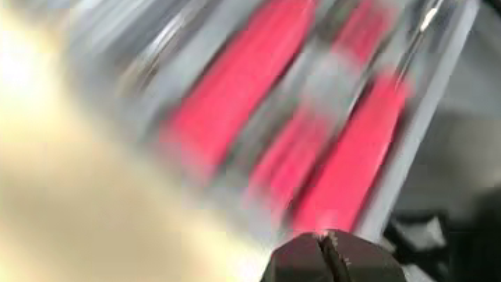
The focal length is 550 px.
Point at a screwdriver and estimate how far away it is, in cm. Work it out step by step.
Position in the image: (204, 126)
Edge pixels: (246, 26), (291, 60)
Size in the image = √((291 - 246)² + (60 - 26)²) = 56 px
Actual size ≈ 2.1 cm
Distance from the camera = focal length × actual size / size in the image = 550 × 2.1 / 56 = 20.6 cm
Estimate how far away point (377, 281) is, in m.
0.073
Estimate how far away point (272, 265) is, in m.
0.078
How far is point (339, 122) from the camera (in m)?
0.225
